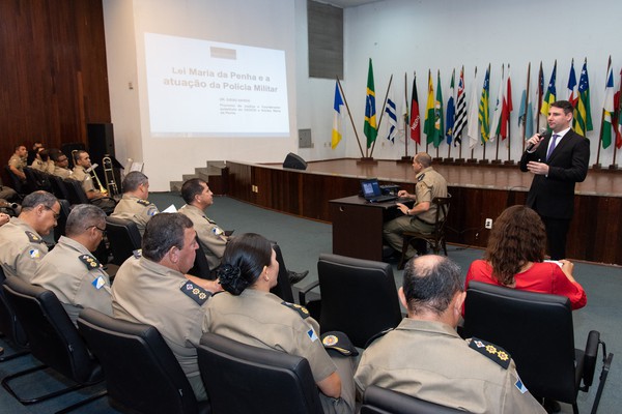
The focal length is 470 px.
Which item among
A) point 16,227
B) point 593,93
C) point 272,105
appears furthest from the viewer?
point 272,105

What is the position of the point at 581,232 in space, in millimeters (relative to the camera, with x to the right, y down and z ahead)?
(2625, 247, 4598)

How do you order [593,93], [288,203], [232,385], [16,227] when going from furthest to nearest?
[593,93], [288,203], [16,227], [232,385]

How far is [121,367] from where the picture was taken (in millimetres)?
1641

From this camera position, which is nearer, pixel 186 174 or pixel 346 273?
pixel 346 273

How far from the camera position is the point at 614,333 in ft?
10.1

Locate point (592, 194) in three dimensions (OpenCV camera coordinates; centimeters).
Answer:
(268, -12, 450)

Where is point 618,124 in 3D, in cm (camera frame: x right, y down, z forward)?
(539, -144, 829)

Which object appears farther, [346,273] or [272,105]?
[272,105]

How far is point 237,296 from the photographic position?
5.02ft

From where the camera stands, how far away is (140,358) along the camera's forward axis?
152 centimetres

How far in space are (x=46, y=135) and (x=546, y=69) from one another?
9.88 metres

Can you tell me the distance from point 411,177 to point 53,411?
650cm

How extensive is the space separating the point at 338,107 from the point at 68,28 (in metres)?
6.00

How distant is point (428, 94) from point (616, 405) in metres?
8.97

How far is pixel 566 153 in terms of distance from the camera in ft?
11.4

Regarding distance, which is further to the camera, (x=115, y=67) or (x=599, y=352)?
(x=115, y=67)

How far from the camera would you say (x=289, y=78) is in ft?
34.7

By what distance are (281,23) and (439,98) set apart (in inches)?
151

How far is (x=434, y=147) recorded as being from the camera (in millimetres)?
10742

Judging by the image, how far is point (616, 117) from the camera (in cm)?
830

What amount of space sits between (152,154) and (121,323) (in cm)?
807

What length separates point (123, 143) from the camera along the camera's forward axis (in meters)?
9.54
